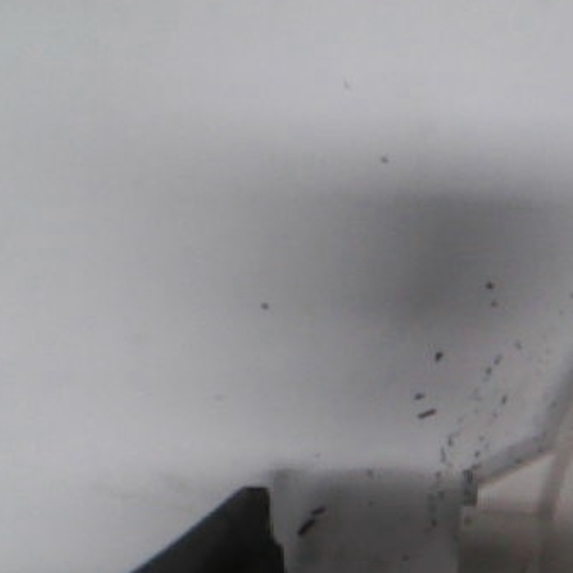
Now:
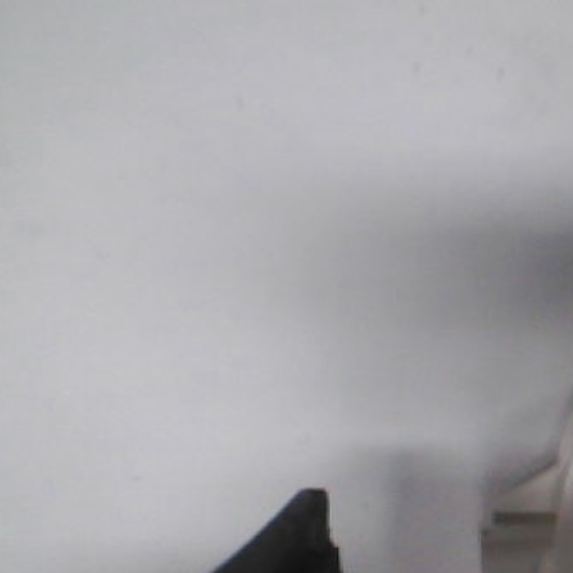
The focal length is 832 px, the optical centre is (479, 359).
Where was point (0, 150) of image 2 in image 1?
out of view
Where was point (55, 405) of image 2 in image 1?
out of view
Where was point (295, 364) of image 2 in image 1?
out of view
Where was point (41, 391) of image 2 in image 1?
out of view
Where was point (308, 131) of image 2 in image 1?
out of view
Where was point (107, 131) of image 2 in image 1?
out of view
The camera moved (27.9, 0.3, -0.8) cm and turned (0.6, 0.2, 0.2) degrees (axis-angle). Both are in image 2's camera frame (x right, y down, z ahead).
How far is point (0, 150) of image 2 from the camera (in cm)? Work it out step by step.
In image 1: out of view, so can't triangulate
Depth ≈ 14.1 cm
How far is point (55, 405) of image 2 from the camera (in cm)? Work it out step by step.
In image 1: out of view, so can't triangulate
Depth ≈ 14.5 cm
